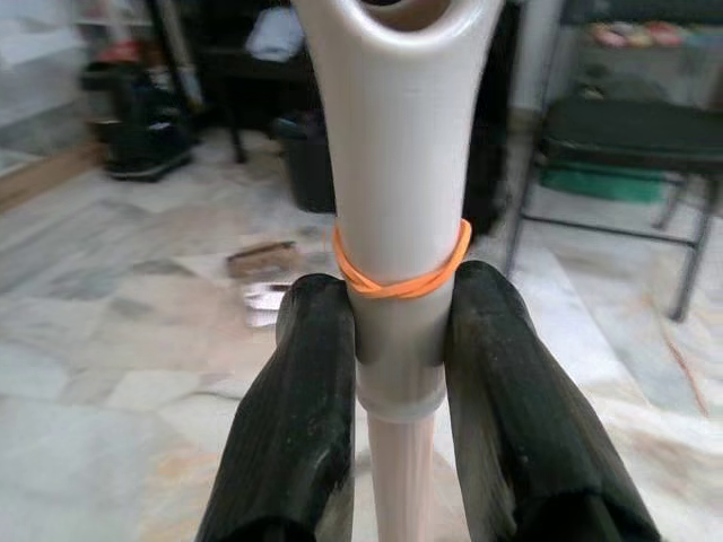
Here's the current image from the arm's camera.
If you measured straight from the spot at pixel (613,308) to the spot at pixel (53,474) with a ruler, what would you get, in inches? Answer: approx. 49.9 inches
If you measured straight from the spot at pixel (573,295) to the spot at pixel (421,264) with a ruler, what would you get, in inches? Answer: approx. 48.4 inches
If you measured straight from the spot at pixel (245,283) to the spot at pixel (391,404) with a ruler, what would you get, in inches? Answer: approx. 48.2 inches
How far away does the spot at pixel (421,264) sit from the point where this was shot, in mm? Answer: approx. 75 millimeters
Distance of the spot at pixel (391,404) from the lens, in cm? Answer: approx. 10.1 centimeters
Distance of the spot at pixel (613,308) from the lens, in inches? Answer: approx. 44.9 inches
